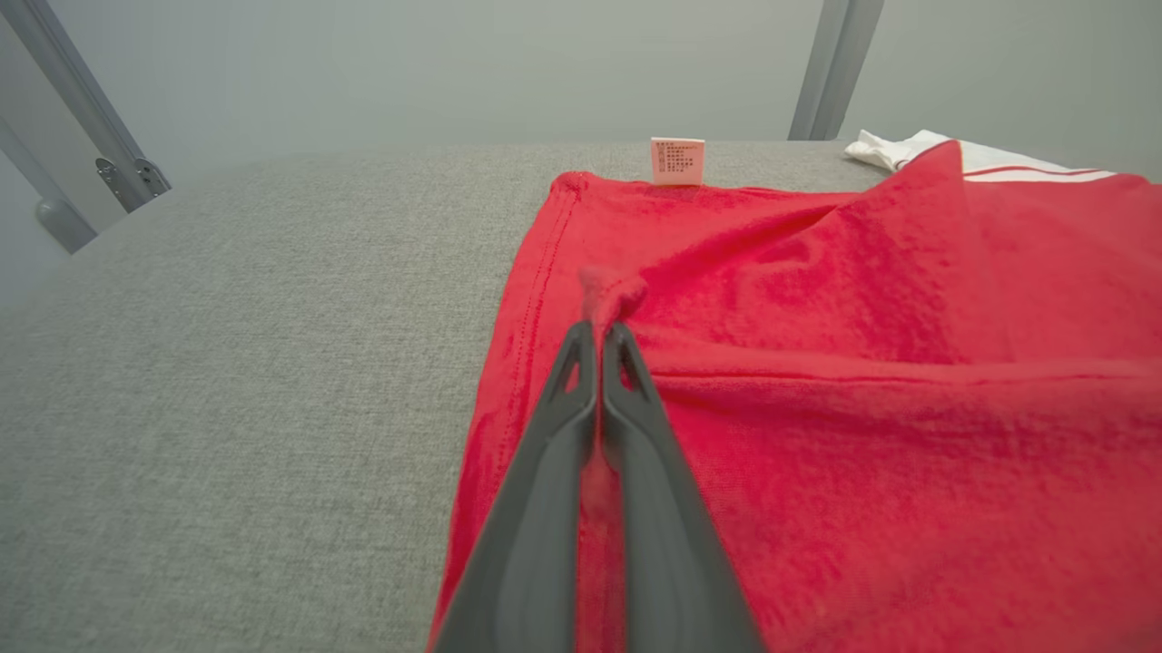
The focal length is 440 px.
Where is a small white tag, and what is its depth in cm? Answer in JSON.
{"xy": [675, 152], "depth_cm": 22.2}
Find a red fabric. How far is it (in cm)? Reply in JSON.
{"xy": [897, 334], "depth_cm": 14.8}
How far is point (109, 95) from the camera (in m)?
0.574
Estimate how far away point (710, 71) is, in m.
0.559
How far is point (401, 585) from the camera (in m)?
0.116
